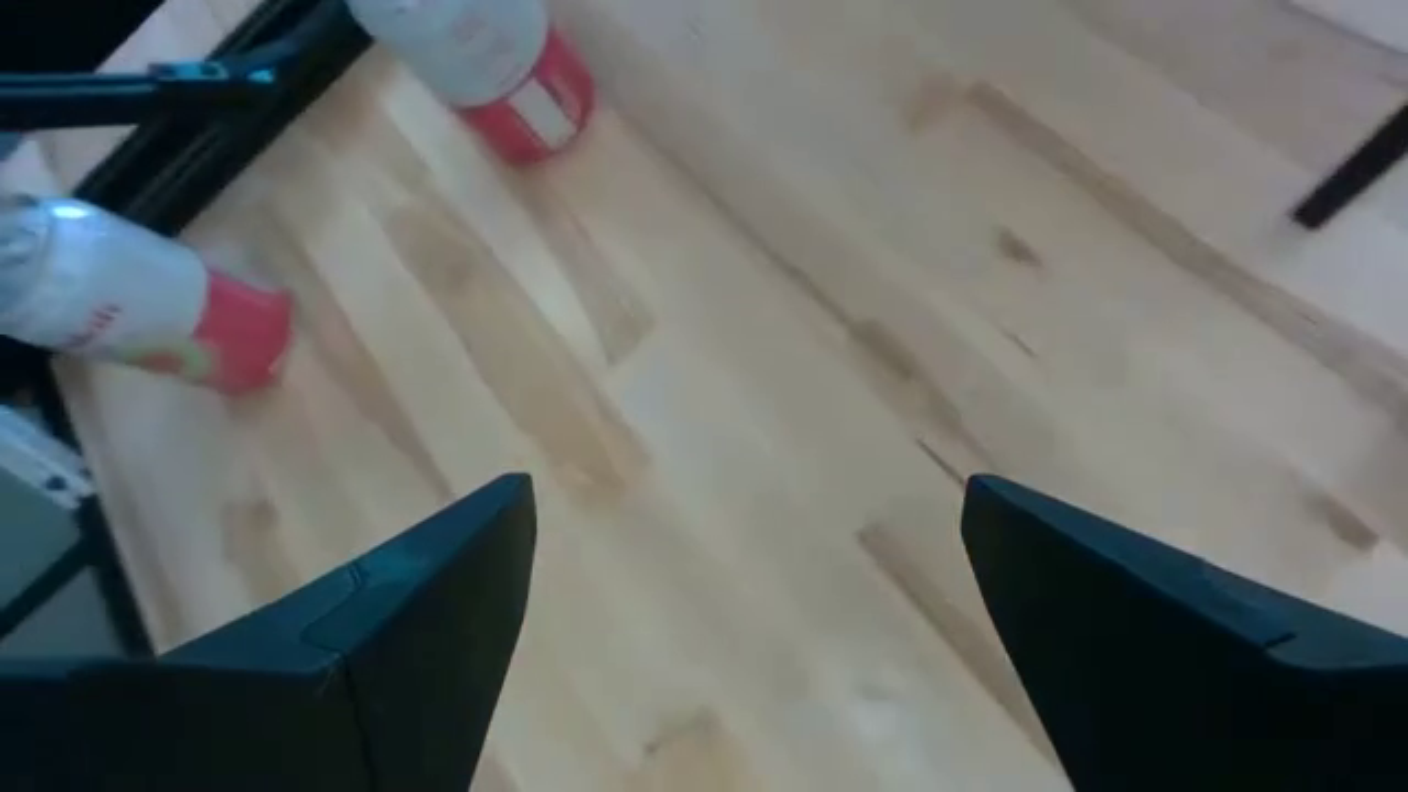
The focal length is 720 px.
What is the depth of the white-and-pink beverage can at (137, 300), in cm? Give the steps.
Real size ≈ 6.1 cm
Edges: (122, 362), (154, 234)
Apparent size = √((154 − 122)² + (362 − 234)²) = 132 px
Depth = focal length × real size ÷ apparent size = 720 × 6.1 ÷ 132 = 33.3 cm
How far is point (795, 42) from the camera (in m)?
0.353
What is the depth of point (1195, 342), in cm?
26.7
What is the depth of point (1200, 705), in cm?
6.5
